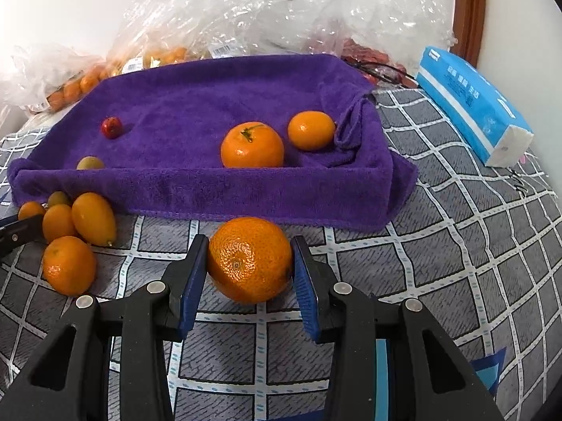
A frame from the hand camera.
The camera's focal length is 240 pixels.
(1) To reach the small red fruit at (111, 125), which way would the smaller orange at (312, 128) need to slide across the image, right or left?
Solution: Left
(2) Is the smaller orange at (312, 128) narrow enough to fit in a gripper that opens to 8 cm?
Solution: Yes
